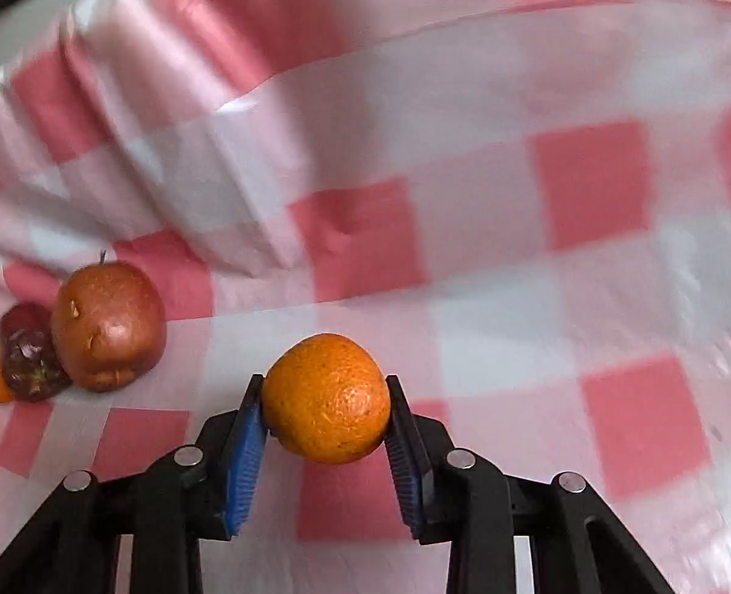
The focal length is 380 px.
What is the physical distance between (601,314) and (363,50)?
14.2 cm

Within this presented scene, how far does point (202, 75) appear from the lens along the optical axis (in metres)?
0.110

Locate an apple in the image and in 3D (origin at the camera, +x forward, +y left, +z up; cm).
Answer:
[108, 335], at (13.8, 11.3, -1.8)

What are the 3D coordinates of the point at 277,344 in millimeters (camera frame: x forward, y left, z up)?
(175, 41, -23)

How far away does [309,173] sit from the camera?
15.4 cm

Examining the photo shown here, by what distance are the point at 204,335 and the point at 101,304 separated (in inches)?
2.37

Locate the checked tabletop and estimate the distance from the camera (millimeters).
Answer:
(505,286), 161 millimeters

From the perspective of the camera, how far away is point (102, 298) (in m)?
0.140

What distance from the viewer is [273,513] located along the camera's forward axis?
0.394 feet

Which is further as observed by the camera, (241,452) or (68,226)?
(68,226)

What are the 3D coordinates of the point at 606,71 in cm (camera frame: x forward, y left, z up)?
(10.4, -9.7, 8.5)

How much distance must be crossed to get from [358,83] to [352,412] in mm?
109

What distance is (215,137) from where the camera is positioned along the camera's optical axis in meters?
0.127

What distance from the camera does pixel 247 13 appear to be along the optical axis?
3.89 inches

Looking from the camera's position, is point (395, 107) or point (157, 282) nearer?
point (395, 107)

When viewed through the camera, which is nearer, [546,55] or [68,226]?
[546,55]

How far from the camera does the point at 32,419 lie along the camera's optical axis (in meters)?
0.163

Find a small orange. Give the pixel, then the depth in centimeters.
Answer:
(326,399), 9.3 centimeters

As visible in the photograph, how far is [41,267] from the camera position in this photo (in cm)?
17.7

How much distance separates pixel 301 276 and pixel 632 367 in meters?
0.163

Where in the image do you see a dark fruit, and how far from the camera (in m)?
(32, 356), 0.150 m
